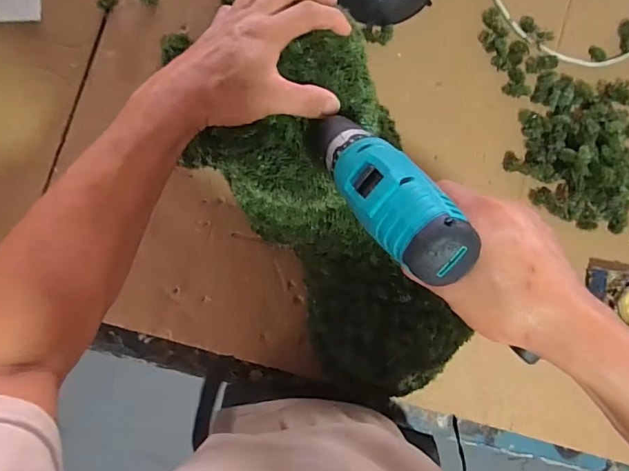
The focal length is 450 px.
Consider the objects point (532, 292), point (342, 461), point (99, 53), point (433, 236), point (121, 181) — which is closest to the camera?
point (433, 236)

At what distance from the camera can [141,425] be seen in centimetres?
68.6

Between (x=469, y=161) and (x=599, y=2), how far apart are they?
372 mm

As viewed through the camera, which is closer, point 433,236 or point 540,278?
point 433,236

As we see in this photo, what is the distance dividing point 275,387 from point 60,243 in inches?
18.26

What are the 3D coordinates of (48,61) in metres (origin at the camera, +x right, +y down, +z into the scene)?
(-0.387, -0.256, 0.660)

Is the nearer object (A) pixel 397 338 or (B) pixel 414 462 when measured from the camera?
(B) pixel 414 462

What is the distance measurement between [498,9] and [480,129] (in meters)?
0.203

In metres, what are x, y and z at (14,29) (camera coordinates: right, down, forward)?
(-0.433, -0.298, 0.654)

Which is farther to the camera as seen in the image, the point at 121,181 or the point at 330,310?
the point at 330,310

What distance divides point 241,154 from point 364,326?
26.7cm

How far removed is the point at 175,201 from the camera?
68.2 centimetres

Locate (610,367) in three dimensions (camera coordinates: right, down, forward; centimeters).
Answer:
(16.5, 7.3, 24.3)

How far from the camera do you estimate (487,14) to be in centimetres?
72.9

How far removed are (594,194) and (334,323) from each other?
0.513 metres

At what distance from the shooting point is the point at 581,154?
2.248ft

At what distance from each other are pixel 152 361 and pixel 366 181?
0.544 metres

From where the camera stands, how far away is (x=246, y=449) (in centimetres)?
38.4

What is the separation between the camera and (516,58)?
731 mm

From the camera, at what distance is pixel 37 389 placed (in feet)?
1.000

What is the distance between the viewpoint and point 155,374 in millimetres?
699

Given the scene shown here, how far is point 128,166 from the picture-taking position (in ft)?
1.049

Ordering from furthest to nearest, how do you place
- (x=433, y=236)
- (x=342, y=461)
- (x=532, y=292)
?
(x=342, y=461)
(x=532, y=292)
(x=433, y=236)
